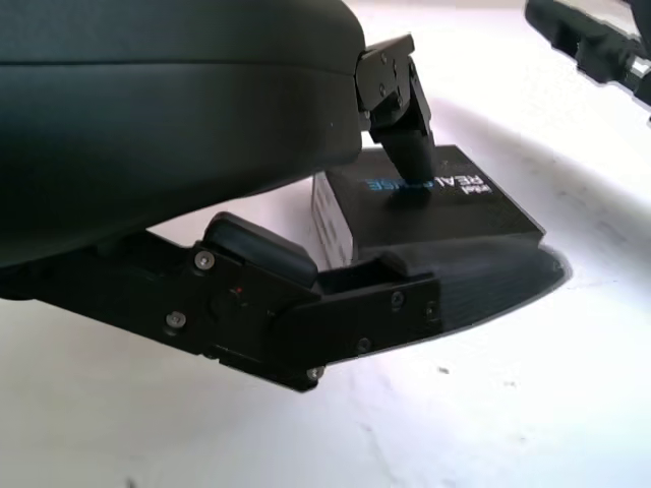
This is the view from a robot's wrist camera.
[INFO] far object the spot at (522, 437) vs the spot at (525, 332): spot at (525, 332)
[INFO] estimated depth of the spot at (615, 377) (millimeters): 177
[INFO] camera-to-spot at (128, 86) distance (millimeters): 50
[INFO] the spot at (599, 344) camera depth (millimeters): 188
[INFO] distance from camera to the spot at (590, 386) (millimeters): 172
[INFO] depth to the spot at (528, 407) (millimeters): 163
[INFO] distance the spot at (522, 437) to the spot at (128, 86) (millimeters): 175
